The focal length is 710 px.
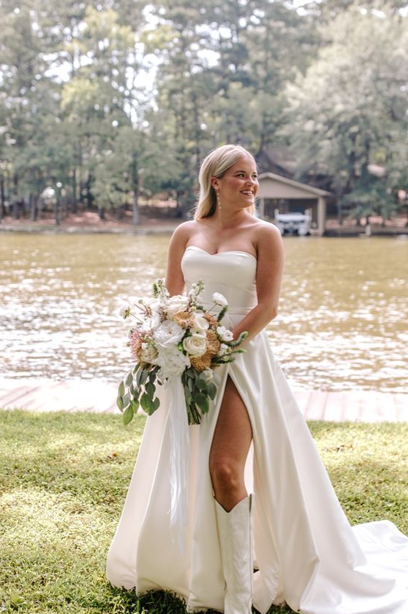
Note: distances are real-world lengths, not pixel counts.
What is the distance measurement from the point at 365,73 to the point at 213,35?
42.4 ft

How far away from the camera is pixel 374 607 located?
8.76 ft

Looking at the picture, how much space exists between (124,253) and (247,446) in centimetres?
2197

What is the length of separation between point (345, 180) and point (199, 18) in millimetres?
14319

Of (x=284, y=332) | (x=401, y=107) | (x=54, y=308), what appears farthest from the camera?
(x=401, y=107)

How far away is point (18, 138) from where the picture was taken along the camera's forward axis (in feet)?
135

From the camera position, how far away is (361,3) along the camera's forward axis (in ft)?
161

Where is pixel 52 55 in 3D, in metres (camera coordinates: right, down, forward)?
(-9.10, -15.11, 42.55)

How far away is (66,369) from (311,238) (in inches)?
1078

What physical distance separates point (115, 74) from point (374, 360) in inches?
1379

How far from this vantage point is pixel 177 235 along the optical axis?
2734 mm

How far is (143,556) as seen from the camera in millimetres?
2659

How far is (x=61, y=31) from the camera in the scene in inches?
1728

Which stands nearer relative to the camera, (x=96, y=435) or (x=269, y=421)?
(x=269, y=421)

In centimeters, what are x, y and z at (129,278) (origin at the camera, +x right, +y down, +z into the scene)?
(-178, -69, 1689)

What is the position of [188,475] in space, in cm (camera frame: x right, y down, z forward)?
(-5, 58, 247)

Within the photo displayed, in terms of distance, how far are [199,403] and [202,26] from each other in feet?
148

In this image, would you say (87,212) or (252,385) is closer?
(252,385)

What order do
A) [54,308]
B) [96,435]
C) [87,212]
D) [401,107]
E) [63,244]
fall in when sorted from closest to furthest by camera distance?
[96,435] → [54,308] → [63,244] → [401,107] → [87,212]

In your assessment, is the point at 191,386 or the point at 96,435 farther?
the point at 96,435

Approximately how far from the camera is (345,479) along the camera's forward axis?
3.97m

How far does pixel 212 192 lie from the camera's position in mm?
2657

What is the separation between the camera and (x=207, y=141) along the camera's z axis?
4088 centimetres
